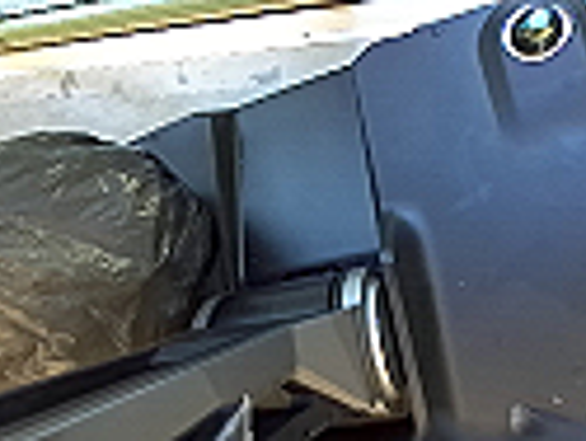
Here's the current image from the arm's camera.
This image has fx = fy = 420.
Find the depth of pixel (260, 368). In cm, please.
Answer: 23.9
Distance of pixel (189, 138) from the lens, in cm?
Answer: 56.8
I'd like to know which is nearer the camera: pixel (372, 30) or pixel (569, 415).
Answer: pixel (569, 415)
